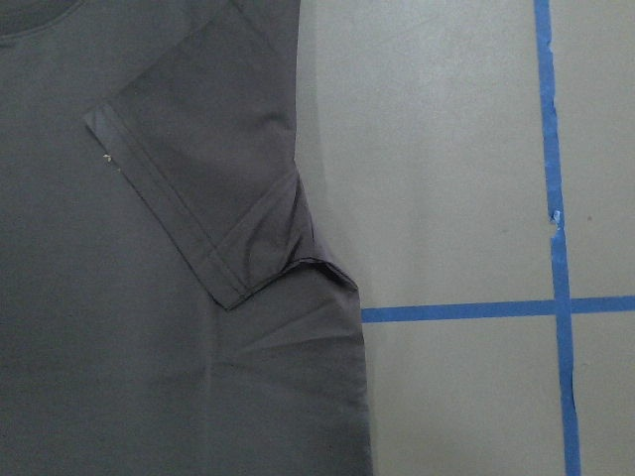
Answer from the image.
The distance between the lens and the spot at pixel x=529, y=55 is 30.9 cm.
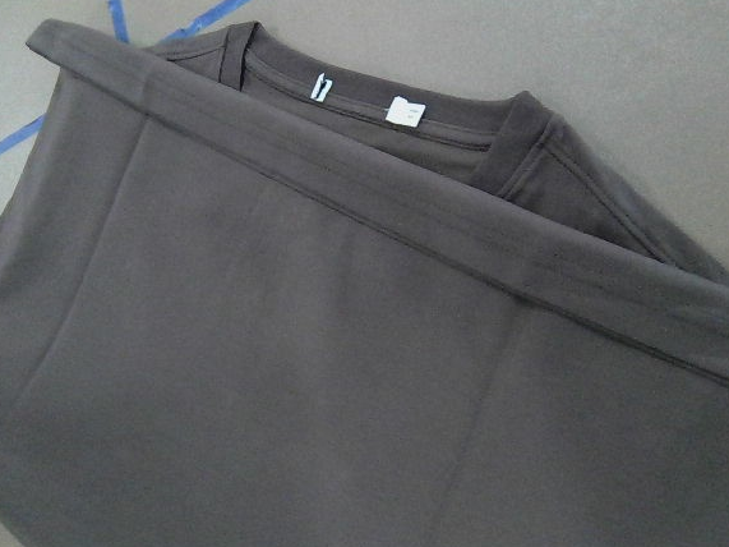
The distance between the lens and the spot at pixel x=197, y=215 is 34.7 cm.
